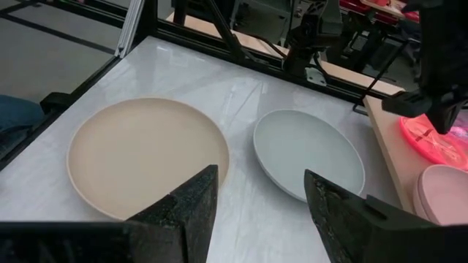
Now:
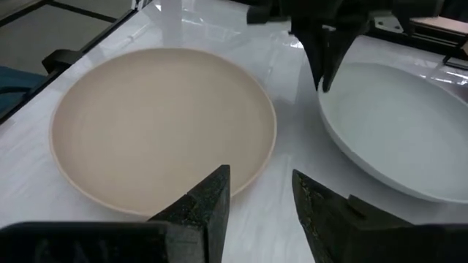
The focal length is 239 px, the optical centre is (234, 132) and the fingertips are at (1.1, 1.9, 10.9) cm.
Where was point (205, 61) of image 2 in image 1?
[177, 107]
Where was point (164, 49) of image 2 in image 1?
[144, 98]
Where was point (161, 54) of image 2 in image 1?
[144, 102]
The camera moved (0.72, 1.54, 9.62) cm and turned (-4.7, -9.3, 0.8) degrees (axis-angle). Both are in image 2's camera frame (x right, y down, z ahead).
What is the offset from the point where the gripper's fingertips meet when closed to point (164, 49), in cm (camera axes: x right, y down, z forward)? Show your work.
Same point in image 1: (144, 98)
Lens distortion: small
With the camera's turn undone = (144, 98) rotated by (4.7, 9.3, -0.8) degrees = (185, 81)
Disparity in y = 81 − 49 = 32 px
Pixels from centre = 81 − 132 = -51 px
Depth = (focal length × move down − pixels from centre × move ahead) ÷ disparity = (239 × 1.54 − (-51) × 9.62) ÷ 32 = (368.06 − (-490.62)) ÷ 32 = 858.68 ÷ 32 = 26.8 cm
Right of the camera ≈ -8.0 cm
Down from the camera ≈ -9.5 cm
From the fingertips = (right, down, depth) − fingertips = (-8.0, -9.5, 26.8) − (1.1, 1.9, 10.9) = (-9.1, -11.4, 15.9) cm
Is that point where the fingertips would close? no
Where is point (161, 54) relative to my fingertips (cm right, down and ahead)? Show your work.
Same point in image 1: (144, 102)
Lens distortion: small
With the camera's turn undone = (144, 102) rotated by (4.7, 9.3, -0.8) degrees = (185, 85)
Disparity in y = 85 − 54 = 31 px
Pixels from centre = 85 − 132 = -47 px
Depth = (focal length × move down − pixels from centre × move ahead) ÷ disparity = (239 × 1.54 − (-47) × 9.62) ÷ 31 = (368.06 − (-452.14)) ÷ 31 = 820.2 ÷ 31 = 26.5 cm
Right of the camera ≈ -8.1 cm
Down from the camera ≈ -8.8 cm
From the fingertips = (right, down, depth) − fingertips = (-8.1, -8.8, 26.5) − (1.1, 1.9, 10.9) = (-9.2, -10.7, 15.6) cm
Is that point where the fingertips would close? no
